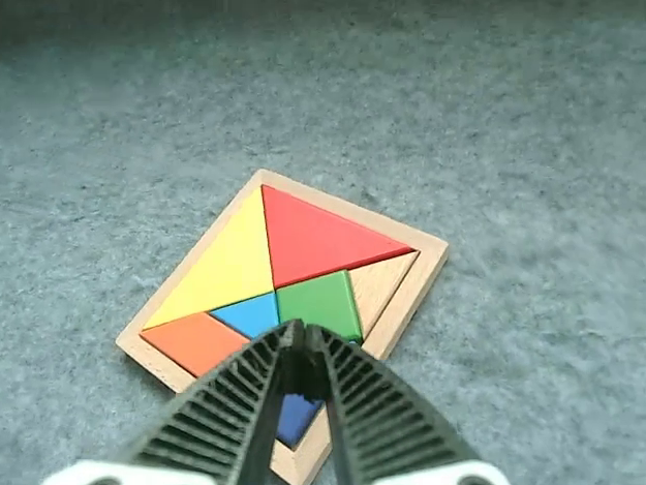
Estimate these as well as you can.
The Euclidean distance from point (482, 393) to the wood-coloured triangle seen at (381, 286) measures 2.4 inches.
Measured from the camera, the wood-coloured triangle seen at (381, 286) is 8.3 inches away.
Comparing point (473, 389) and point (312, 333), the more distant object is point (473, 389).
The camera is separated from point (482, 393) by 7.2 inches.
